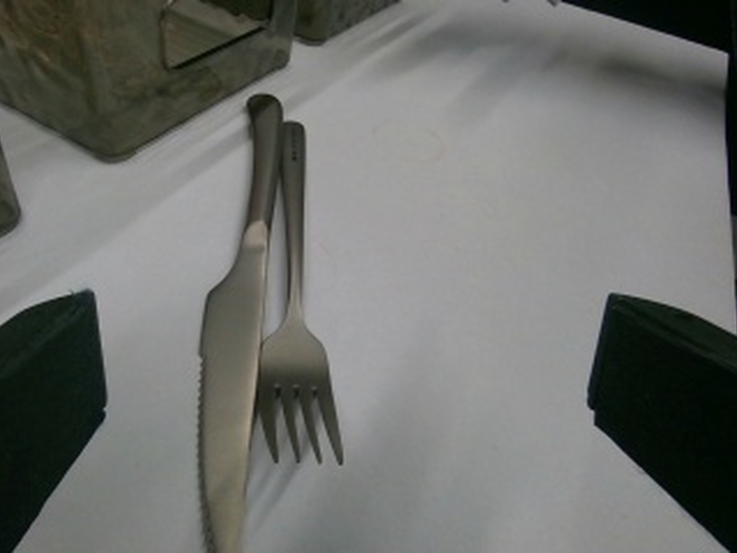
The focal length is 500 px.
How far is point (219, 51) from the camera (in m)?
0.248
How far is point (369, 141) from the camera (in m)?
0.269
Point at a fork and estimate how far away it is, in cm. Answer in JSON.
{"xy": [293, 367], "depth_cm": 16.6}
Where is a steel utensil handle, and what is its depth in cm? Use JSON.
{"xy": [263, 104], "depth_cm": 26.6}
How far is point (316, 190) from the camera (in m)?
0.235
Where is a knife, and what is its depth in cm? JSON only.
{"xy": [236, 300], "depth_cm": 18.1}
